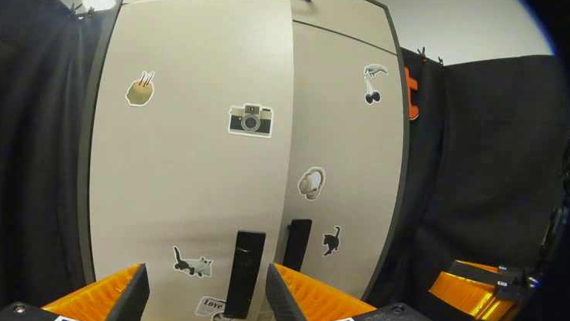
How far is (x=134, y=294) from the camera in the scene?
0.303 feet

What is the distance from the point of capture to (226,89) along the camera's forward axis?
159 millimetres

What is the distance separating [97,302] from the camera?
69mm

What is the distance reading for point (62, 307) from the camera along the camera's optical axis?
0.174ft

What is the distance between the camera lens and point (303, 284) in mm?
120

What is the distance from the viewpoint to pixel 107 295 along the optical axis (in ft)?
0.256

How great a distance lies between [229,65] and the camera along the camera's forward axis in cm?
15.8

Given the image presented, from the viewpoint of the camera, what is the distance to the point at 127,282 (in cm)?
9.8

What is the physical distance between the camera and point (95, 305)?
6.7 cm

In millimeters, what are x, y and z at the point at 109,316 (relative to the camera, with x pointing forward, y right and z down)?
(61, -64, 75)

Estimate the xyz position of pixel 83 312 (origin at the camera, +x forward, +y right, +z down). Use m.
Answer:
(0.057, -0.076, 0.076)
